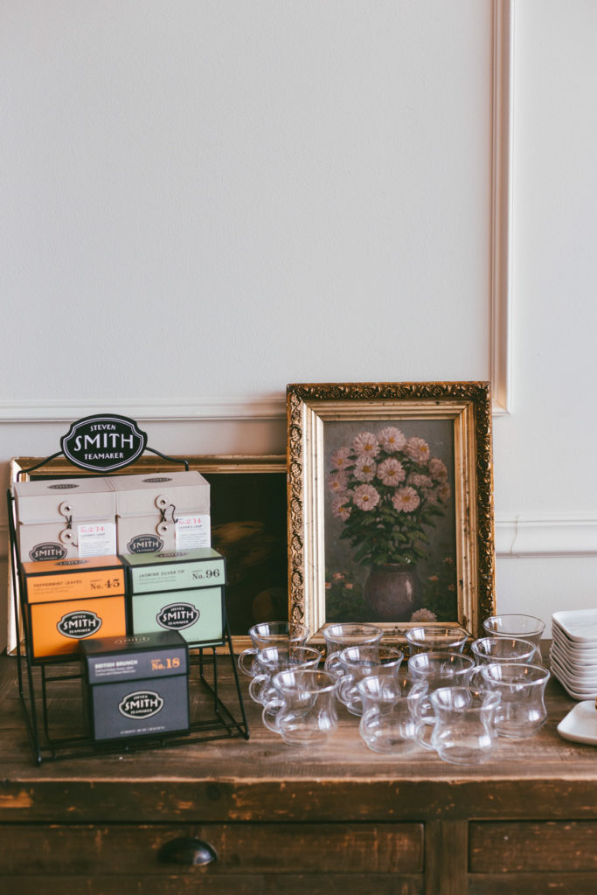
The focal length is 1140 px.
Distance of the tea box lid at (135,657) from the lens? ~985 millimetres
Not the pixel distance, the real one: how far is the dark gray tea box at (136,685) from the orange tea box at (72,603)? ~94 millimetres
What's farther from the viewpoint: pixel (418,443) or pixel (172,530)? Pixel (418,443)
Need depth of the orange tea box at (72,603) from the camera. ~1013 millimetres
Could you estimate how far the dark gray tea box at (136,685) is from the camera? ~991 millimetres
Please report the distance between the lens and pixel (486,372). ~1262 millimetres
